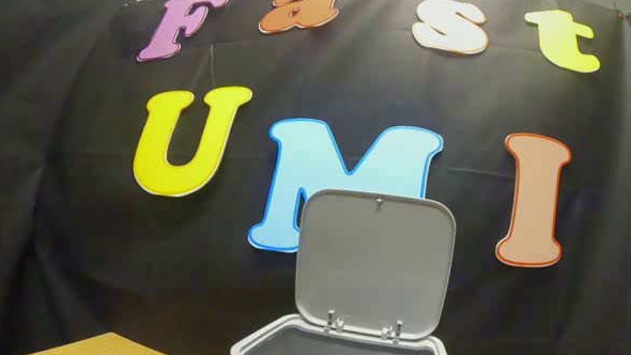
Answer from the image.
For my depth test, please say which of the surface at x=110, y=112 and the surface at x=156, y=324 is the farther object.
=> the surface at x=110, y=112
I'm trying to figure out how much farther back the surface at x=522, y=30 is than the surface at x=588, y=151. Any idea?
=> 11.5cm
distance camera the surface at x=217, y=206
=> 70.0cm
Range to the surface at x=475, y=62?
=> 66.3cm
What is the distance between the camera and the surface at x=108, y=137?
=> 82.5cm
